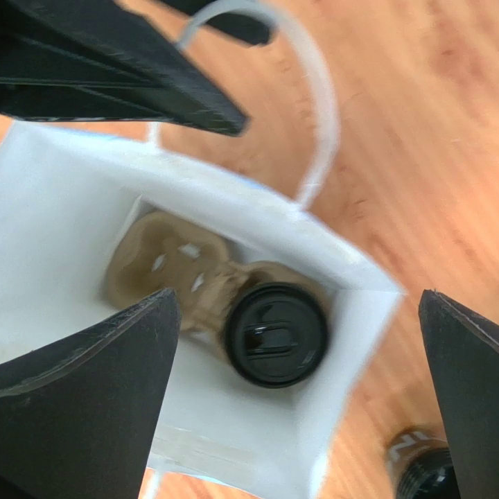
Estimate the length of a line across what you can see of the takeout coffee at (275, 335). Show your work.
Actual span ≈ 8.7 cm
Opposite edges: (253, 383), (299, 285)
Apparent span = sqrt((299 - 253)^2 + (383 - 285)^2) = 108 px
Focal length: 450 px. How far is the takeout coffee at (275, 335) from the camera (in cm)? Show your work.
Depth = focal length * actual span / apparent span = 450 * 8.7 / 108 = 36.2 cm
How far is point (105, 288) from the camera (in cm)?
42.2
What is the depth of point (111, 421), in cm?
9.7
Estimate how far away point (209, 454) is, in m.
0.24
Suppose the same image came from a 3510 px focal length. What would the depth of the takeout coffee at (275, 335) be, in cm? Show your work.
Depth = focal length * actual span / apparent span = 3510 * 8.7 / 108 = 282.7 cm
